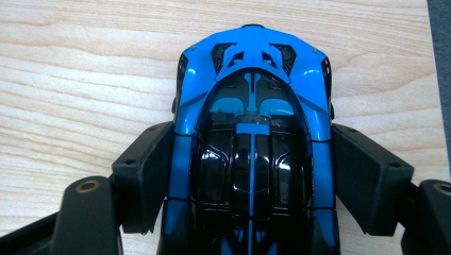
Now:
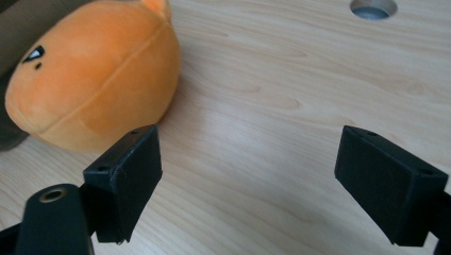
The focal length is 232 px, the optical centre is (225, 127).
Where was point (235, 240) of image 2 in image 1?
out of view
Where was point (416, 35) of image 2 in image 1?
out of view
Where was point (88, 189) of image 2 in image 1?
on the gripper
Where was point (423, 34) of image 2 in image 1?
out of view
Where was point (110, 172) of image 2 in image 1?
on the gripper
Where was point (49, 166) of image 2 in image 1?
out of view
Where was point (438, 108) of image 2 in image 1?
out of view
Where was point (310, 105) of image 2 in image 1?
out of view
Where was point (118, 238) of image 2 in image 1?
on the gripper
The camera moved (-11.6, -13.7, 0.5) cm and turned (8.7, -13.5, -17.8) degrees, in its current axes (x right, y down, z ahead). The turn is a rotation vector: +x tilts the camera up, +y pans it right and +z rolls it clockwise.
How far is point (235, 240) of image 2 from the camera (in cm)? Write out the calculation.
Match in image 1: out of view, so can't triangulate
Estimated depth ≈ 17.3 cm
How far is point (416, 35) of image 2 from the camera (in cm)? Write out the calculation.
Match in image 1: out of view, so can't triangulate
Estimated depth ≈ 24.1 cm
